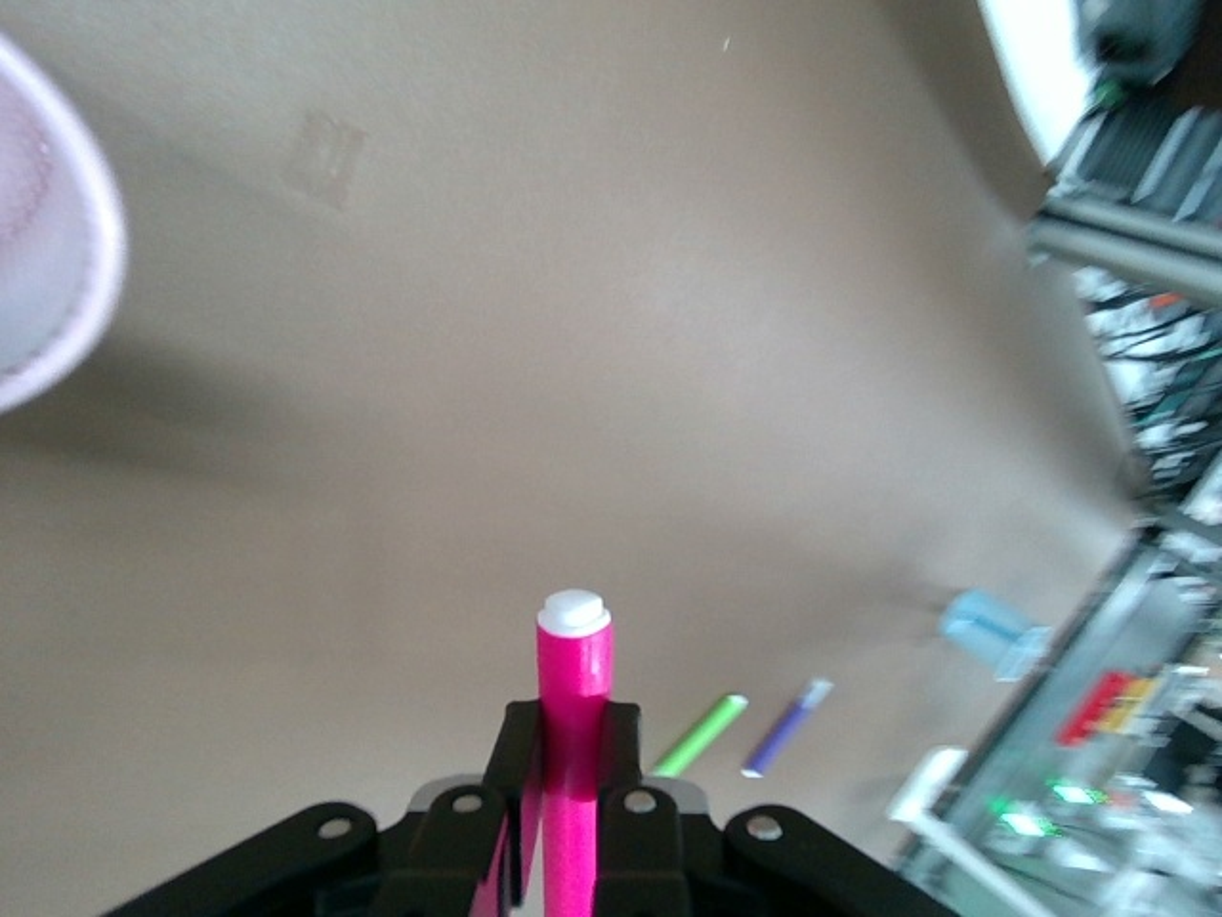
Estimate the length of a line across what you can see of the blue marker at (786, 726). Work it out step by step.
True size ~ 13.8 cm
Edge pixels: (746, 776), (824, 680)
Apparent size = sqrt((824 - 746)**2 + (776 - 680)**2) = 124 px
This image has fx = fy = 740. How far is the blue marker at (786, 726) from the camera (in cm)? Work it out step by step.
Distance from the camera = focal length * true size / apparent size = 740 * 13.8 / 124 = 82.4 cm
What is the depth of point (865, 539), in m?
0.717
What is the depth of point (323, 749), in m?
0.411
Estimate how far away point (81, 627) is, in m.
0.295
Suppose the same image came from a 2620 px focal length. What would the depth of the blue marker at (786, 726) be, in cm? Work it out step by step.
Distance from the camera = focal length * true size / apparent size = 2620 * 13.8 / 124 = 291.6 cm
